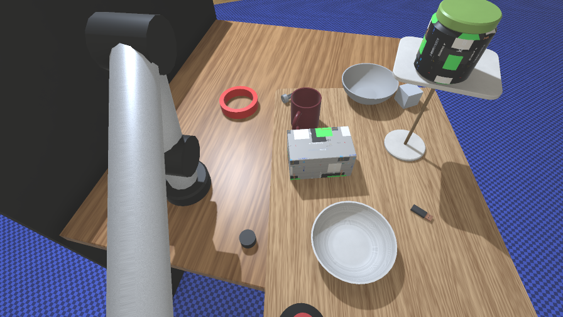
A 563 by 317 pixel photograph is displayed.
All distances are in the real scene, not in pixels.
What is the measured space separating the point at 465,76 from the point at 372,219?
0.278m

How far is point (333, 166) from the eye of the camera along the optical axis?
572mm

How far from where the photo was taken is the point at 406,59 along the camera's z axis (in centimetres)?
47.9

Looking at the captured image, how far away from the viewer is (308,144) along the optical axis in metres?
0.566

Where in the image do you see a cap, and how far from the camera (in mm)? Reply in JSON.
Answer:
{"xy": [247, 238], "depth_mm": 512}

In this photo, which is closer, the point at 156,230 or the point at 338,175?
the point at 156,230

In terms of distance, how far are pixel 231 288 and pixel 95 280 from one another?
0.552 meters

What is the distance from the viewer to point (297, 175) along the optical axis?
1.929ft

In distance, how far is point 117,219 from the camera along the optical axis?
10.95 inches

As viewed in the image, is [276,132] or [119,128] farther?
[276,132]

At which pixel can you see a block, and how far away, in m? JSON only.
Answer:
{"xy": [408, 95], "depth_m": 0.687}

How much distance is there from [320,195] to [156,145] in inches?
13.86

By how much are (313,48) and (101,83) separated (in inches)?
23.59

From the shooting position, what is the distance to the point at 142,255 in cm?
27.0

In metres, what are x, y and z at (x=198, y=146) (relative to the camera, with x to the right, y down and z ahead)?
(-0.157, -0.023, 0.533)

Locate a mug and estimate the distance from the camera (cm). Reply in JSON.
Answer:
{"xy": [303, 113], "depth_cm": 63.0}

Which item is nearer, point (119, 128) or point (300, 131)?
point (119, 128)

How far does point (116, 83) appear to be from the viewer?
332mm

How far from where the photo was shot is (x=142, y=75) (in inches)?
13.44

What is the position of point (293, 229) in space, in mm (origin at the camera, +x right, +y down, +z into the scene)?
(23, 135, 538)
